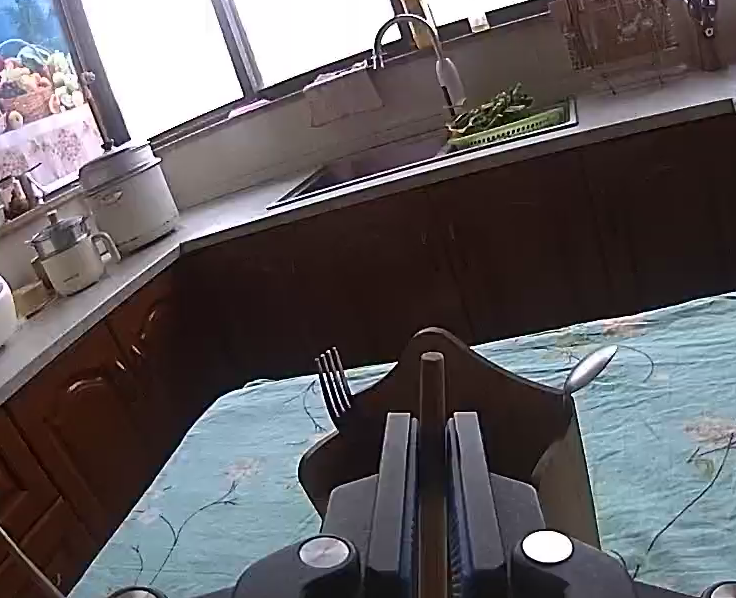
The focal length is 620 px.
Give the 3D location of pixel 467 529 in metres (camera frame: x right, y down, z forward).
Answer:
(0.014, 0.034, 0.086)

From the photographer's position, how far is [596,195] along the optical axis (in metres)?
1.16

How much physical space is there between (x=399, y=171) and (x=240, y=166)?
79.6 cm

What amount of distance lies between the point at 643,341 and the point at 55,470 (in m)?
1.07

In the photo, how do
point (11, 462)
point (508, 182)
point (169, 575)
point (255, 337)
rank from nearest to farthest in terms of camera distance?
point (169, 575) < point (11, 462) < point (508, 182) < point (255, 337)

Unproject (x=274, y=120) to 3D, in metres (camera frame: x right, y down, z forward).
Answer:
(-0.295, -0.547, 1.834)

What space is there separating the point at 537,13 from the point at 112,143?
155.0 cm

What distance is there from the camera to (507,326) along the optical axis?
4.423 feet

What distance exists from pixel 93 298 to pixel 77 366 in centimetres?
20.7

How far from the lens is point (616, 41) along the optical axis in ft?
4.36

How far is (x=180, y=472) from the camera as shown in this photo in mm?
611

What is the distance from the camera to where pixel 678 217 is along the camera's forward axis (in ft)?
3.67

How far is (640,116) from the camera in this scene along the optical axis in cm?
108.0

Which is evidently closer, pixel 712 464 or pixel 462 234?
pixel 712 464

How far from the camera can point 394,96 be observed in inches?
66.40

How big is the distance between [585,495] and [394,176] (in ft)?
3.49

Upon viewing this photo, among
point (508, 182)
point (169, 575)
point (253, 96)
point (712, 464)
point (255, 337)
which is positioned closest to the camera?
point (712, 464)

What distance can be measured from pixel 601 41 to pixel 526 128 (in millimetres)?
365

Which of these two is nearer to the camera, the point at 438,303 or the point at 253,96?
the point at 438,303

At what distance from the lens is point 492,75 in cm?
160.1

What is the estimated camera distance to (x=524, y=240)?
49.17 inches

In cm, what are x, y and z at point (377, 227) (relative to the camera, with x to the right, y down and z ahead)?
(2.0, -15.6, 134.1)

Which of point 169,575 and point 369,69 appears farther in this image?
point 369,69
